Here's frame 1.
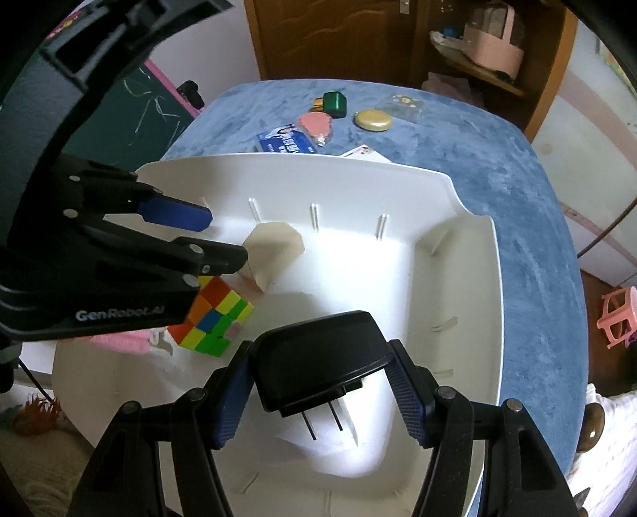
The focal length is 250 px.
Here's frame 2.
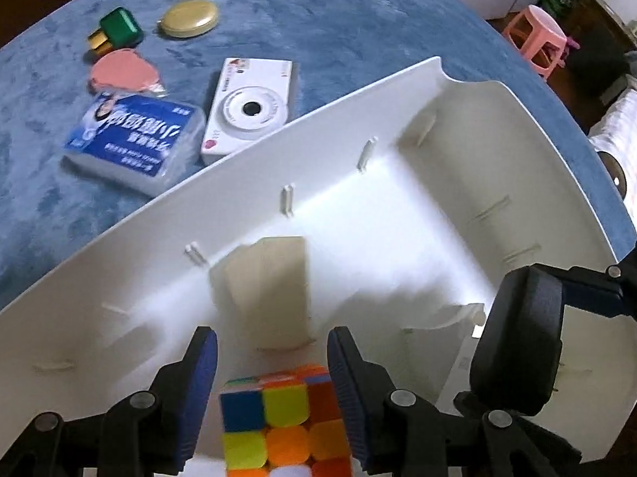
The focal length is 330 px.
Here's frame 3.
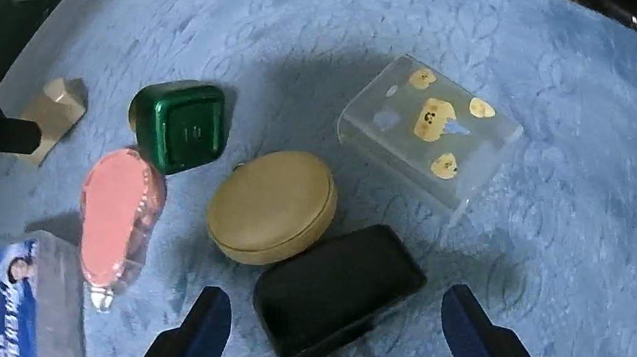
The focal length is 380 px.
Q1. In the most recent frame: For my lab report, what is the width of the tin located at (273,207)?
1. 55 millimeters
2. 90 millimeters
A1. 1.

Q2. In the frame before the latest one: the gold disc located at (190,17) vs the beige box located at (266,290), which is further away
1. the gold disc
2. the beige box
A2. 1.

